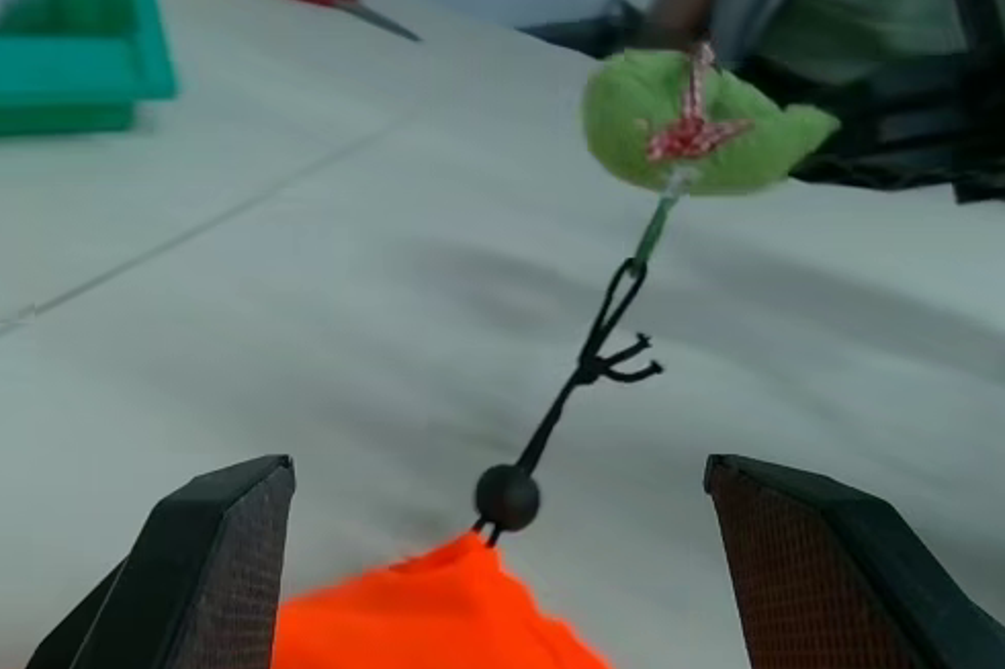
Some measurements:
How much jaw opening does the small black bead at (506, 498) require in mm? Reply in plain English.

My estimate is 15mm.

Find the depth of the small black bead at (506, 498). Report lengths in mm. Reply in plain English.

Around 187mm.

